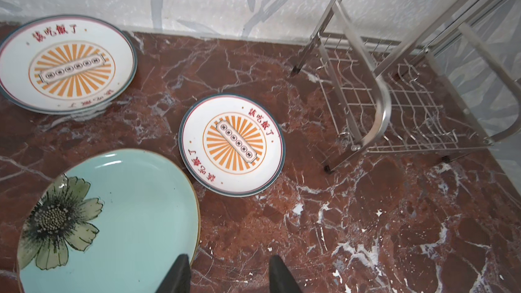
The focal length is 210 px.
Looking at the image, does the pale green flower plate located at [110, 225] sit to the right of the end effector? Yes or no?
no
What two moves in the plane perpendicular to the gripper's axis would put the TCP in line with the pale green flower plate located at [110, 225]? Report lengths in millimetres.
156 left, 114 down
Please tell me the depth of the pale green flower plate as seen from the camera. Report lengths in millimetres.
267
